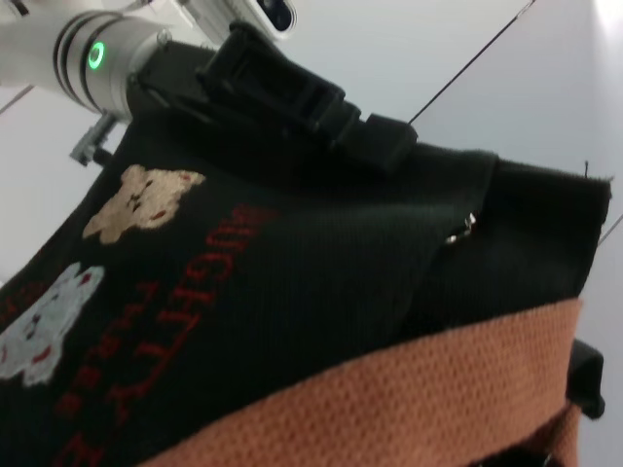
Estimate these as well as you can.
> What's the camera depth reading for the point at 585,325? [centimetres] Digits only.
58.8
